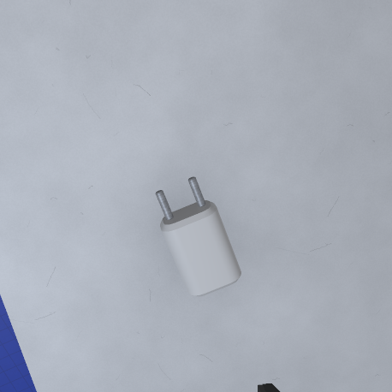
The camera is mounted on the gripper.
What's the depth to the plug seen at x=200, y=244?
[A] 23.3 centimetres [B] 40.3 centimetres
A
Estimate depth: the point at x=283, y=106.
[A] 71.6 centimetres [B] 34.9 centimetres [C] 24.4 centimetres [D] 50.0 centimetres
C
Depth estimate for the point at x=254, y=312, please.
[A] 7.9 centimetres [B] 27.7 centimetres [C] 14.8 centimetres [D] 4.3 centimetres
B
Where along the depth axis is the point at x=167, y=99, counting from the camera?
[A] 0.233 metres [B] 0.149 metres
A
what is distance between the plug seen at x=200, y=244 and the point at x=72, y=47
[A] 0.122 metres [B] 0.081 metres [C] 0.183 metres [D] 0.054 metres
A
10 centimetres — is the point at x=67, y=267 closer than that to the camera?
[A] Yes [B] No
B
